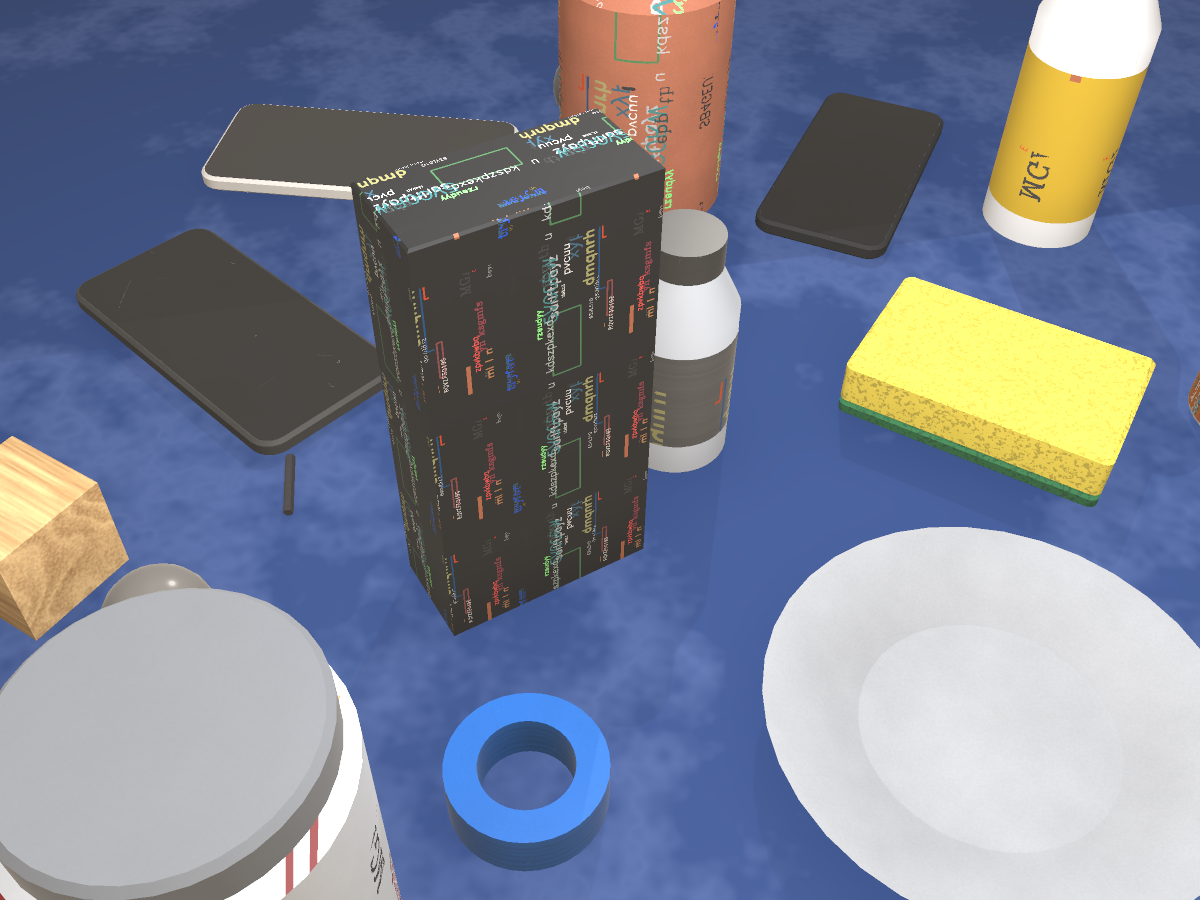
At what distance from the camera does the spot at x=666, y=239 appear, in m? Use a full sentence.
The spot at x=666, y=239 has a depth from the camera of 0.449 m.
Which sits in front relative to the camera, the phone at x=235, y=339 or the spot at x=479, y=5? Use a full sentence.
Between the phone at x=235, y=339 and the spot at x=479, y=5, the one that comes first in depth is the phone at x=235, y=339.
Compare the depth of the bottle at x=692, y=343 and the box at x=517, y=356; which is closer to the camera? Use a full sentence.
Comparing how far the bottle at x=692, y=343 and the box at x=517, y=356 are from the camera, the nearer is the box.
Find the depth of the spot at x=956, y=686. (Unit: m) Use a full sentence.
The spot at x=956, y=686 has a depth from the camera of 0.434 m.
the spot at x=795, y=799 further than 0.3 m from cam
Yes
farther from camera: the spot at x=1018, y=229 than the spot at x=737, y=465?
Yes
Where along the depth axis is the spot at x=1166, y=234, counting from the camera, in m? Use a full sentence.
From the lens, the spot at x=1166, y=234 is about 0.632 m away.
